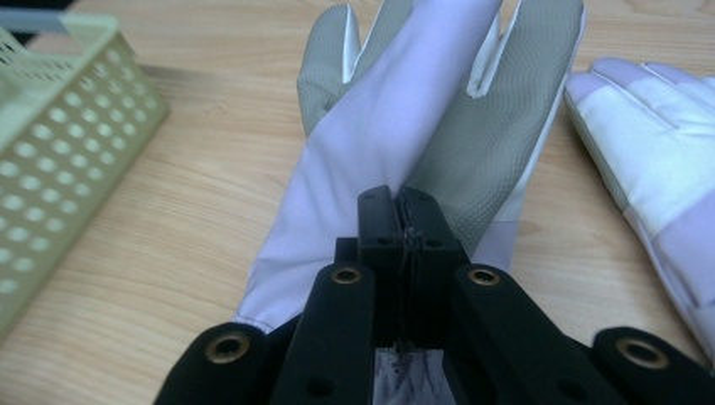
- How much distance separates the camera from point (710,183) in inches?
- About 7.1 inches.
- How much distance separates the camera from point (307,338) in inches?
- About 2.2 inches.
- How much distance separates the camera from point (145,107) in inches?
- About 12.0 inches.
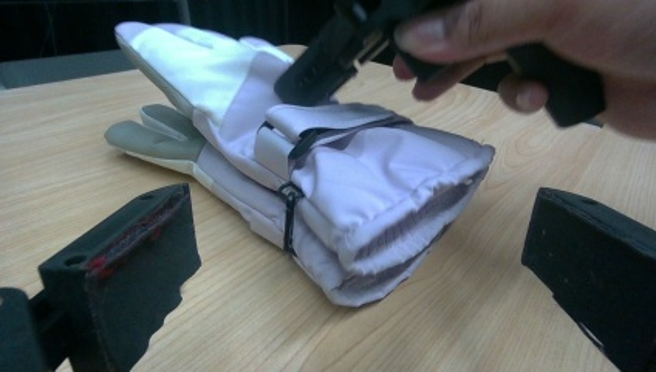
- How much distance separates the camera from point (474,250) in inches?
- About 7.5 inches.
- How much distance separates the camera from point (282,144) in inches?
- About 6.0 inches.
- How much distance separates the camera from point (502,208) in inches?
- About 8.9 inches.
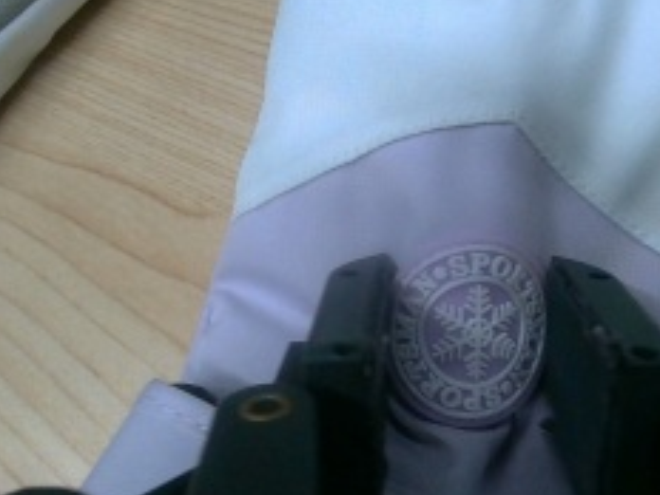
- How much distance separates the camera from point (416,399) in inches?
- About 3.5 inches.
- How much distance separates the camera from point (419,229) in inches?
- About 3.7 inches.
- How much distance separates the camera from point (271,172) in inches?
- About 4.2 inches.
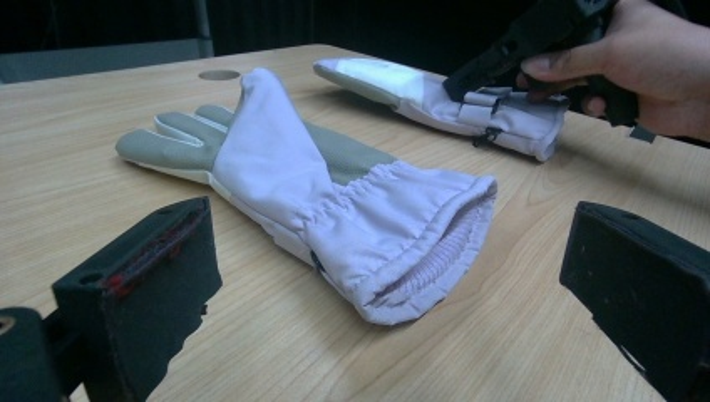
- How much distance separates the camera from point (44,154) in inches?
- About 10.2 inches.
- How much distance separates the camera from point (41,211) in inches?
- About 8.1 inches.
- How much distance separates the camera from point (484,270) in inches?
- About 7.5 inches.
